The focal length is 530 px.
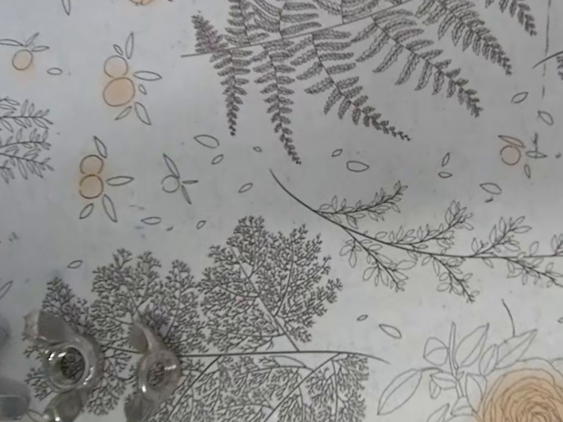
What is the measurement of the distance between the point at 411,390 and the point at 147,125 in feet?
0.453

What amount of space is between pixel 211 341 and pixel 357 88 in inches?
4.11

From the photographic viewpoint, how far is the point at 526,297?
18.1cm

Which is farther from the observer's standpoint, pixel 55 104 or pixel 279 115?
pixel 55 104

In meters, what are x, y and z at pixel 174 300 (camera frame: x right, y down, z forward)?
(-0.037, 0.031, 0.214)

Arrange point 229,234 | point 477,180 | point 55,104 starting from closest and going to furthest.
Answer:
point 477,180 < point 229,234 < point 55,104

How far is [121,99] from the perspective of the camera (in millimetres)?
228

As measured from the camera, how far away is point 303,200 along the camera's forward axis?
0.675ft

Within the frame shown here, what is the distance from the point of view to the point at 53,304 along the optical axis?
225 mm

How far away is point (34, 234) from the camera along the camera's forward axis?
230 millimetres

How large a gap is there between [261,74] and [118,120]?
5.8cm

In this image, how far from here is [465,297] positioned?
186mm

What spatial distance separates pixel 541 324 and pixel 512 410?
0.030 metres

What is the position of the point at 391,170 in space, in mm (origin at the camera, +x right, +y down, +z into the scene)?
(42, -14, 198)

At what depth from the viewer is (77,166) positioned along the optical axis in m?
0.229

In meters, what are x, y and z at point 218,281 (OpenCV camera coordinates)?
(-0.021, 0.025, 0.210)

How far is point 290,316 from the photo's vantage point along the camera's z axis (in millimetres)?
202

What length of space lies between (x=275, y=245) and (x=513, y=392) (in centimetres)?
10.0

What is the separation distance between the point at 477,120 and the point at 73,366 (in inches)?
6.84

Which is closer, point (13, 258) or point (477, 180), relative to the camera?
point (477, 180)

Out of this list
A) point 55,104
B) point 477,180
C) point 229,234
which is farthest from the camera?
point 55,104

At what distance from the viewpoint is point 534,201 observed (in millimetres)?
184
